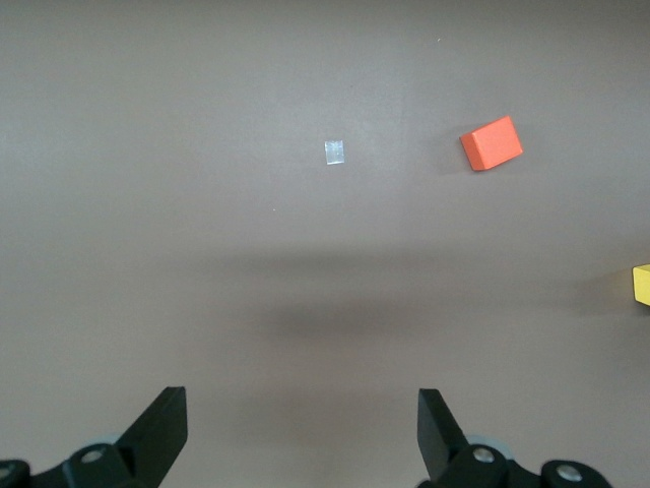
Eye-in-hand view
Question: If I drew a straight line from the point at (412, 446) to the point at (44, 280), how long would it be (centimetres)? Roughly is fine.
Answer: 60

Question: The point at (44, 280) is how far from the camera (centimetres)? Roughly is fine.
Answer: 57

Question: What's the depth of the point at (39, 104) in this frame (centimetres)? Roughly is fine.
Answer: 53

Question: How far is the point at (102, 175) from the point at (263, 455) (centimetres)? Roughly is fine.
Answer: 48

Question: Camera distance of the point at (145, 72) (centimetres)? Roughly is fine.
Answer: 52

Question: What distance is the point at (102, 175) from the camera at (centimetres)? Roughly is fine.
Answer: 54

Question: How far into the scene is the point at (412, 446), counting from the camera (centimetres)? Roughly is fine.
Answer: 59

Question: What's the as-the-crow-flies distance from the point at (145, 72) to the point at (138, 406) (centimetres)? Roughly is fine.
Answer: 48

